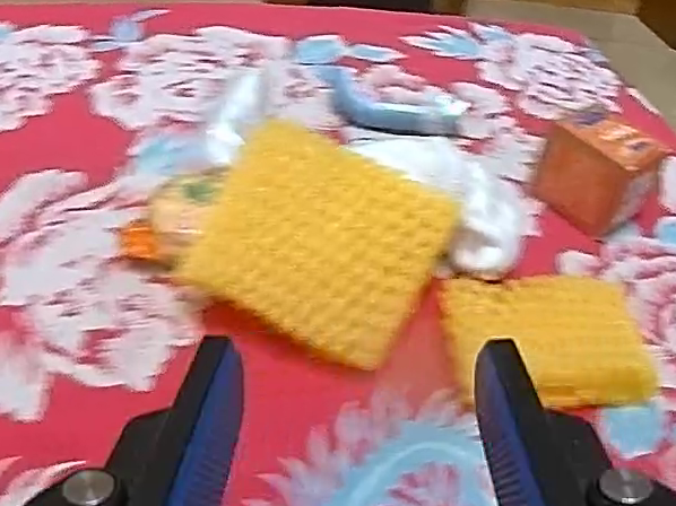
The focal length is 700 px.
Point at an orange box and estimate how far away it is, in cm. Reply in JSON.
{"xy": [598, 167], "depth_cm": 30.9}
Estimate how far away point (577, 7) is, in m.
2.22
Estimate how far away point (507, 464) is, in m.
0.10
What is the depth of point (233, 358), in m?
0.12
